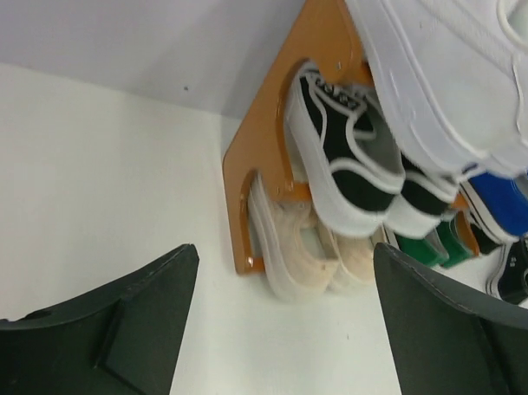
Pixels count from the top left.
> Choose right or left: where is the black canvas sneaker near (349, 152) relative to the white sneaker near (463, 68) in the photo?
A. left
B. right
A
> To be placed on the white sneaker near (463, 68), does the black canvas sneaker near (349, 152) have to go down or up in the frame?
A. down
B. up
B
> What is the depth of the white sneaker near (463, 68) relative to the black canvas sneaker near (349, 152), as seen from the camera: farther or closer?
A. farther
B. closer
B
